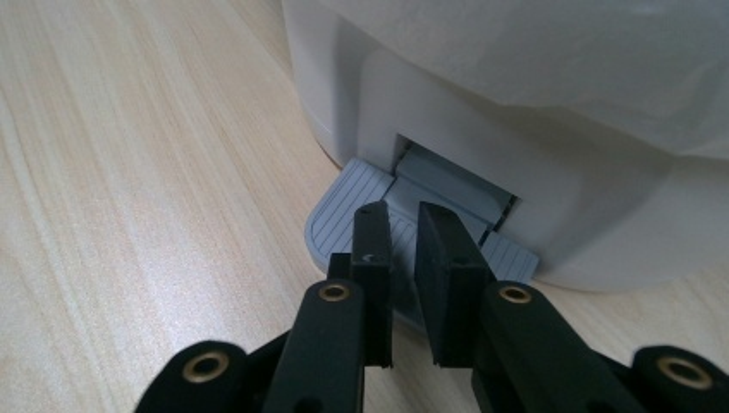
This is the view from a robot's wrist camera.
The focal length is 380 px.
Input: If I drew a straight line from the point at (43,95) to the grey foot pedal at (344,207), how long would it be? Round it.
Output: 14 centimeters
Input: So which is further, the point at (315,295) or the point at (343,62)?
Output: The point at (343,62)
Input: Is the grey foot pedal at (344,207) less than 5.1 centimeters out from the lens? (yes/no)
Output: No
Input: Can you tell me which is farther away, the point at (220,394) or the point at (389,95)?
Output: The point at (389,95)
